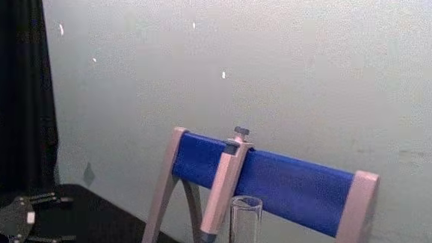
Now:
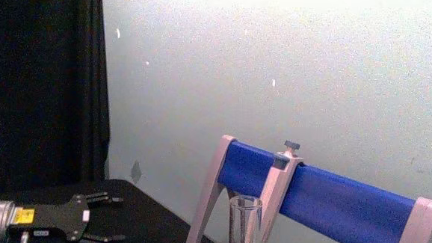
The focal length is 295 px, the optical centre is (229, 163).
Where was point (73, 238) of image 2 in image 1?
[17, 241]
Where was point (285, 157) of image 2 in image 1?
[235, 142]
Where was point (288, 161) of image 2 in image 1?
[238, 146]
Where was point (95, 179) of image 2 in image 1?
[44, 185]
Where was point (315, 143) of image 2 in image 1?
[266, 131]
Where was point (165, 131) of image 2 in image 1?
[117, 130]
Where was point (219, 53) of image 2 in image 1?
[168, 47]
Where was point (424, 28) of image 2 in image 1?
[356, 18]
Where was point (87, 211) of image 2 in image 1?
[31, 213]
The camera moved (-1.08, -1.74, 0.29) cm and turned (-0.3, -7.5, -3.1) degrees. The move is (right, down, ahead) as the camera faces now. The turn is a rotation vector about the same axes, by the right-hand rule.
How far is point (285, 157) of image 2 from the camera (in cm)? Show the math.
Same point in image 1: (235, 142)
Lens distortion: small
Without the rotation = (235, 142) rotated by (0.3, 7.5, 3.1) degrees = (275, 142)
Shift in y = 142 - 157 = -15 px
Pixels from centre = 142 - 163 = -21 px
Depth = (focal length × move down - pixels from centre × move ahead) / shift = (295 × (-1.74) - (-21) × 0.29) / (-15) = (-513.3 - (-6.09)) / (-15) = -507.21 / (-15) = 33.8 cm
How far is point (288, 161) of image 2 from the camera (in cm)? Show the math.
Same point in image 1: (238, 146)
Lens distortion: small
Without the rotation = (238, 146) rotated by (0.3, 7.5, 3.1) degrees = (278, 146)
Shift in y = 146 - 161 = -15 px
Pixels from centre = 146 - 163 = -17 px
Depth = (focal length × move down - pixels from centre × move ahead) / shift = (295 × (-1.74) - (-17) × 0.29) / (-15) = (-513.3 - (-4.93)) / (-15) = -508.37 / (-15) = 33.9 cm
